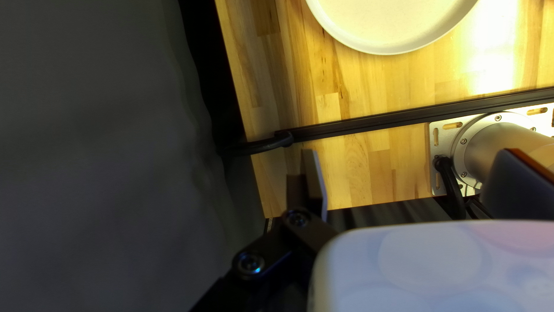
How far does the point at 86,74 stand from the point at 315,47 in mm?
294

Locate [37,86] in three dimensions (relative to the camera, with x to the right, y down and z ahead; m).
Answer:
(-0.206, -0.065, 0.265)

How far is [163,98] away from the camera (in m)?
0.461

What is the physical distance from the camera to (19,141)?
24.5 cm

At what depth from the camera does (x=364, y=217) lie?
1.691 ft

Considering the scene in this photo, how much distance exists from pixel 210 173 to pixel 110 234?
267 millimetres

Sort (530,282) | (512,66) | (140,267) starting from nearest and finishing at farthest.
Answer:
(530,282)
(140,267)
(512,66)

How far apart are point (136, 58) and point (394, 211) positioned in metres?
0.453

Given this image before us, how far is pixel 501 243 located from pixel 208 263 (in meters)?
0.498

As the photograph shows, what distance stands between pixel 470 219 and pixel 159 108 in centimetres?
49.1

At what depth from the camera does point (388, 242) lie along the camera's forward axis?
0.075 metres

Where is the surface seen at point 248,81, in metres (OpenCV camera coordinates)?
(-0.041, -0.124, 0.470)

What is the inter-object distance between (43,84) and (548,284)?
1.135ft

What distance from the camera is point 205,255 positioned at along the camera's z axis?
512 mm

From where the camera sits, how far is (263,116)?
1.600 feet

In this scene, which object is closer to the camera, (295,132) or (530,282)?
(530,282)

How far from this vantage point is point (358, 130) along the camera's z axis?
0.477 m

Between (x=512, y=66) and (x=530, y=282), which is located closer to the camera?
(x=530, y=282)

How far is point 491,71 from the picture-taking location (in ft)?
1.442

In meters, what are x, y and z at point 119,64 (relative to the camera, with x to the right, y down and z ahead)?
(-0.190, -0.119, 0.374)

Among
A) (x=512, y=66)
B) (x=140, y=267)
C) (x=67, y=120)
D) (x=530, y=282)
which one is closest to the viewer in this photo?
(x=530, y=282)

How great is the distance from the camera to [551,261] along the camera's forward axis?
6.8cm

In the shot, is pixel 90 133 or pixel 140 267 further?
pixel 140 267
